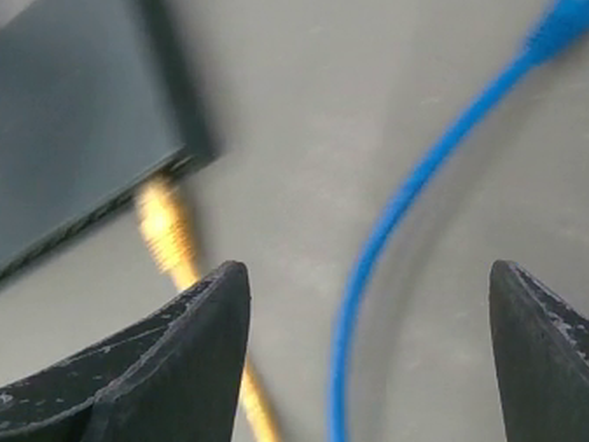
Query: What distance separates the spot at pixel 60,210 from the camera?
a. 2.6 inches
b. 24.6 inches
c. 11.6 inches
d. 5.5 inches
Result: c. 11.6 inches
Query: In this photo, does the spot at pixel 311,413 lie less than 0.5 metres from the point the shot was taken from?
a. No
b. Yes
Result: b. Yes
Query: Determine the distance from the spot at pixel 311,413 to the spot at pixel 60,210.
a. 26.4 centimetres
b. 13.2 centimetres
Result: b. 13.2 centimetres
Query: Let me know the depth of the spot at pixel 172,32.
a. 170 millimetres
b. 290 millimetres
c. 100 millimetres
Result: b. 290 millimetres
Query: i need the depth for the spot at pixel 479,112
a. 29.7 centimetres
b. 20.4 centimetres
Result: b. 20.4 centimetres
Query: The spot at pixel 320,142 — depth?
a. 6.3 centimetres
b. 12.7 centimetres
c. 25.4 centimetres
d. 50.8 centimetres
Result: c. 25.4 centimetres
